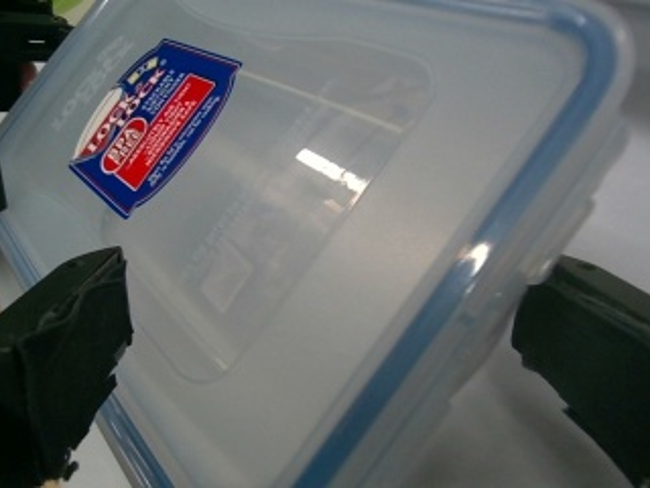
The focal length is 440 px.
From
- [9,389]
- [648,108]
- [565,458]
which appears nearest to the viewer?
[9,389]

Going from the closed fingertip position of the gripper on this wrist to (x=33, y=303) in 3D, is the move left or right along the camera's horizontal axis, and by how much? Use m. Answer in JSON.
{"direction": "left", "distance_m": 0.043}

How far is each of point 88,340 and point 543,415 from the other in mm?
114

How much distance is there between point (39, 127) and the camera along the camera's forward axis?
0.161 metres

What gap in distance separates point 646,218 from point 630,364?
0.079m

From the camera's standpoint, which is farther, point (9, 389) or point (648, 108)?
point (648, 108)

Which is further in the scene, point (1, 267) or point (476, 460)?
point (1, 267)

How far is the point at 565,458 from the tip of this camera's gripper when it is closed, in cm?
7.9

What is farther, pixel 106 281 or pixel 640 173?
pixel 640 173

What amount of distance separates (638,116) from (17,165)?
0.698 feet

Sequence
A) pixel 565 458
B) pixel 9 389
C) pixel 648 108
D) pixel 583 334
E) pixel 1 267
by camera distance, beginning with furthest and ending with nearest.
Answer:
pixel 1 267 > pixel 648 108 > pixel 565 458 > pixel 583 334 > pixel 9 389

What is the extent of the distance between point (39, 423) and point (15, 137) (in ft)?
0.503

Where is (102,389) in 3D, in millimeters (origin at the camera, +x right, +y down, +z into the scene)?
(-39, 26, 74)

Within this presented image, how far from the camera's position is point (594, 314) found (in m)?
0.073

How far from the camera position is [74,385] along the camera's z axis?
0.065 m

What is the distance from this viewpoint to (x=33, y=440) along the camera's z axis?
0.188ft

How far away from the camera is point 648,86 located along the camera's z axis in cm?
14.3

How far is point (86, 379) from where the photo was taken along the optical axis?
6.9cm

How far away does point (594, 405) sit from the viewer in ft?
0.248

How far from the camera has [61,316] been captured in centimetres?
6.3

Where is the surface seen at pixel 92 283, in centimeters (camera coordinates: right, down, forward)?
(-3.9, 0.7, 7.1)

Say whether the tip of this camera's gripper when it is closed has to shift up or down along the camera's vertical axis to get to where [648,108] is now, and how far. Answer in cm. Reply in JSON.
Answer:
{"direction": "up", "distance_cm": 4.7}

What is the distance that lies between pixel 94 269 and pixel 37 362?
21 millimetres

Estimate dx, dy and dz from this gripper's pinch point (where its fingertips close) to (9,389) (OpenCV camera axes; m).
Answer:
(-0.040, 0.013, -0.058)

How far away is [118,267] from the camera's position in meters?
0.079

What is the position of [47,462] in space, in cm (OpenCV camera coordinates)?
(-4.0, 3.1, 6.0)
